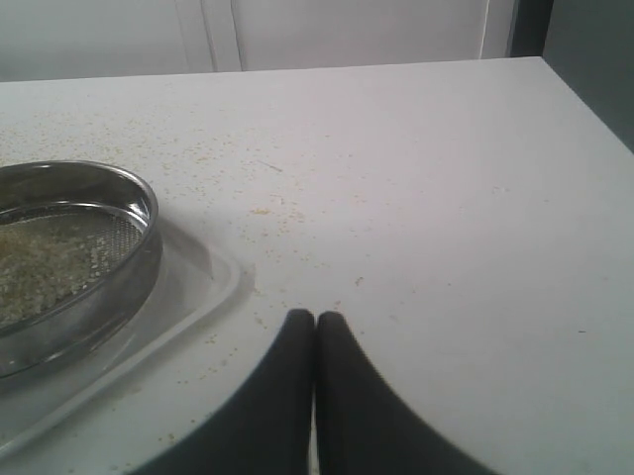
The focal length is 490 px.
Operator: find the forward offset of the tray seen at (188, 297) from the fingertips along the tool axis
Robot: Around 7.7 inches.
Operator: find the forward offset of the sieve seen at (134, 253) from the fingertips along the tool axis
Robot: Around 6.9 inches.
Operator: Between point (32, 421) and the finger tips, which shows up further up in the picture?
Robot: The finger tips.
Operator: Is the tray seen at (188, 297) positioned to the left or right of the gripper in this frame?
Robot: Left.
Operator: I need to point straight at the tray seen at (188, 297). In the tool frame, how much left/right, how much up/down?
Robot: 3.3 inches to the left / 3.8 inches down.
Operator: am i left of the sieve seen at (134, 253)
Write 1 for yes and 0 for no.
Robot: 0
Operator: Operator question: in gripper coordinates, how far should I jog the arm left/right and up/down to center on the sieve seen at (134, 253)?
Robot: 4.3 inches to the left / 2.2 inches down.
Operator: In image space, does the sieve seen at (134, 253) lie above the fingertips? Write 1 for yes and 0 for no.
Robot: 1.
